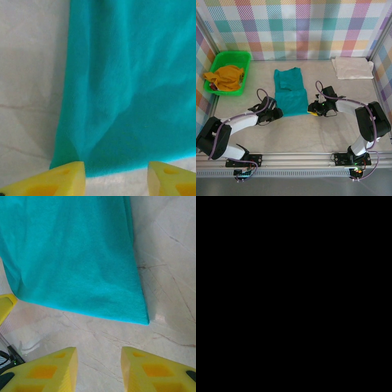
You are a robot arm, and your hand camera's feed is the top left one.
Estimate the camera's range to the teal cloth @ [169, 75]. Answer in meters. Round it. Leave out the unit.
0.12
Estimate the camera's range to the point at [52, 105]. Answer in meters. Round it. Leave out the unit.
0.10
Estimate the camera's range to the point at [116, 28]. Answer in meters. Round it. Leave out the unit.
0.10
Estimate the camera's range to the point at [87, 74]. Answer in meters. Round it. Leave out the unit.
0.10
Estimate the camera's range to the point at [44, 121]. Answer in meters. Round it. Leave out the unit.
0.10
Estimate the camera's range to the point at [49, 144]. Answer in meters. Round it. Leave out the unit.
0.10
